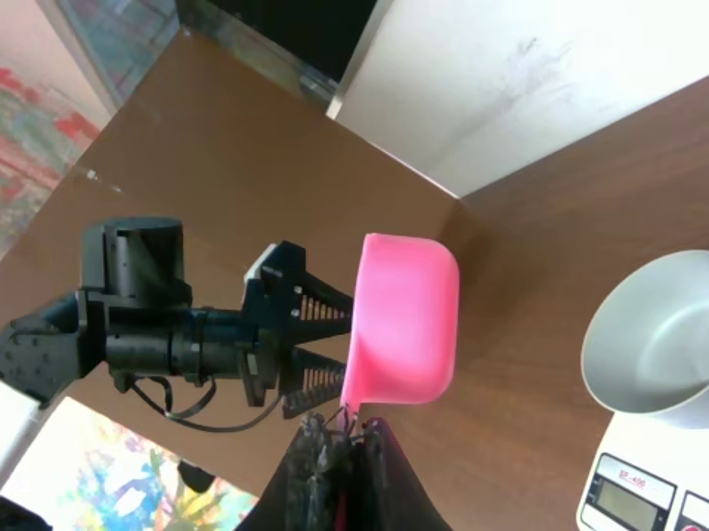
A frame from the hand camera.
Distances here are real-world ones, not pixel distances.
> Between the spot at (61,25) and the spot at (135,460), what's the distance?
72.3 inches
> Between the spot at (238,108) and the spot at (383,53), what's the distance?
15.7 inches
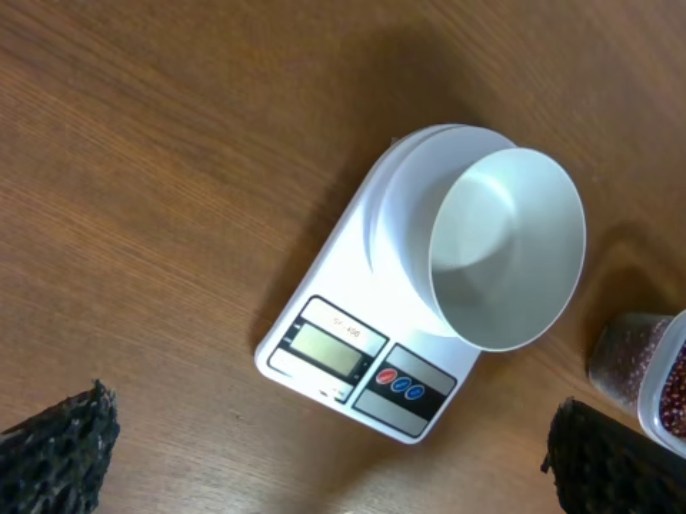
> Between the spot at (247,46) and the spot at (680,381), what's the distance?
18.3 inches
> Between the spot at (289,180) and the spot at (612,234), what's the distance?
12.5 inches
